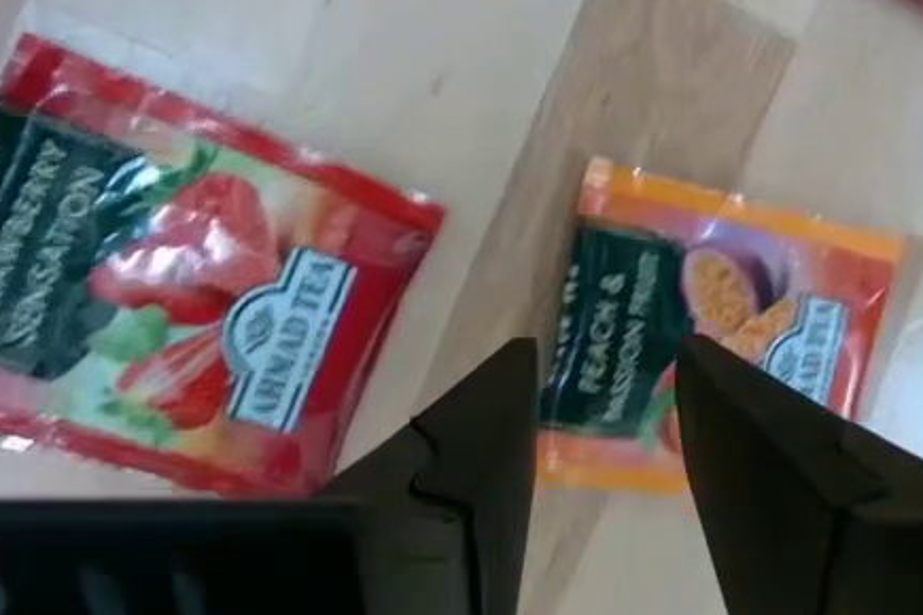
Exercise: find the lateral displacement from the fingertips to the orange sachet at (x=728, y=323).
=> Should be 2.8 centimetres to the right.
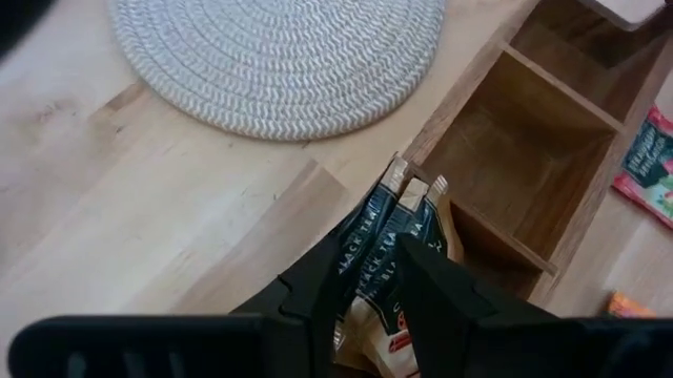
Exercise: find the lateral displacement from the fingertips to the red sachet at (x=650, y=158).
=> Should be 17.5 centimetres to the right.
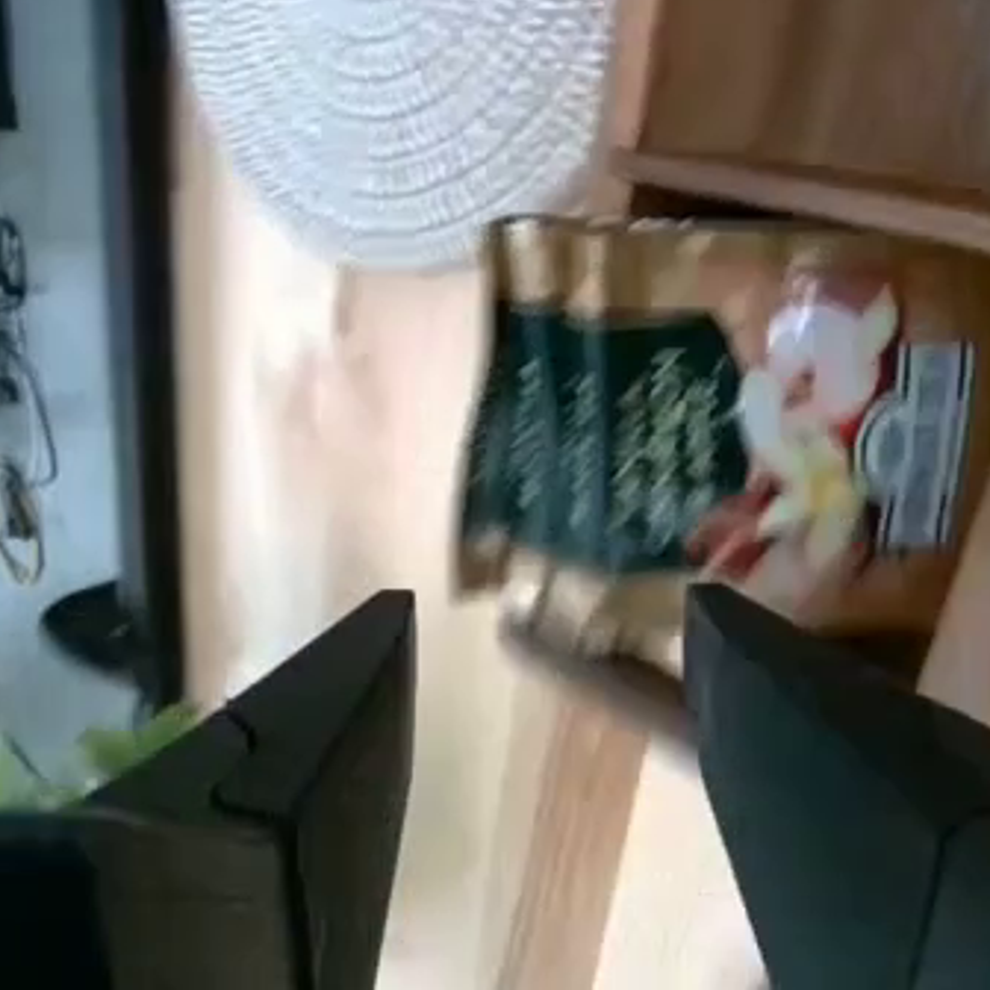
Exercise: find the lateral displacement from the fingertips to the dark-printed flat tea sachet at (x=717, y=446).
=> Should be 2.8 centimetres to the right.
